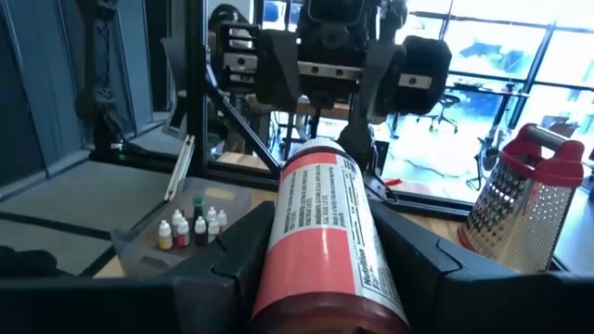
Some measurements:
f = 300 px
camera proximity the surface at (19, 236) vs the surface at (538, 62):
The surface at (19, 236).
camera range to the surface at (161, 213):
0.50 metres.
estimated depth of the surface at (84, 143):
2.75 metres.
the surface at (225, 167) camera range:
0.76 metres.
